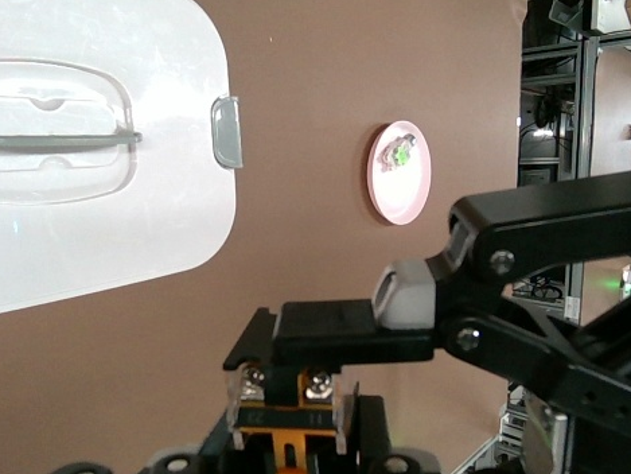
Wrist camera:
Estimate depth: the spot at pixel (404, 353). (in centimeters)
12.2

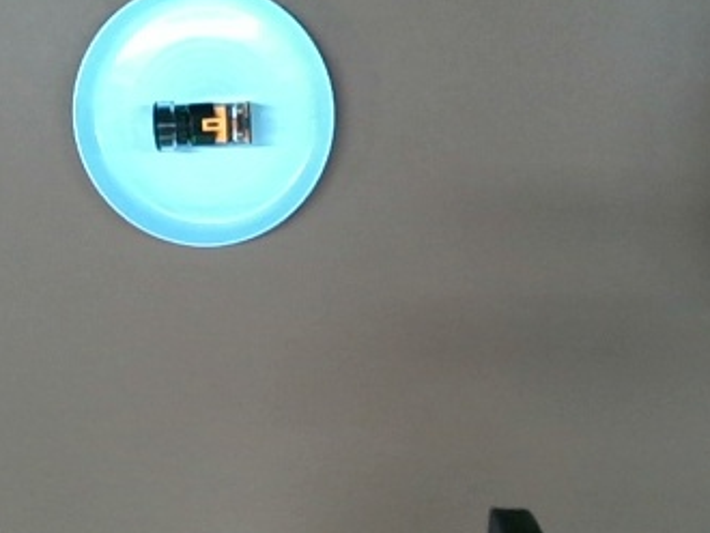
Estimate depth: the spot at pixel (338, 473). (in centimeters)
64.9

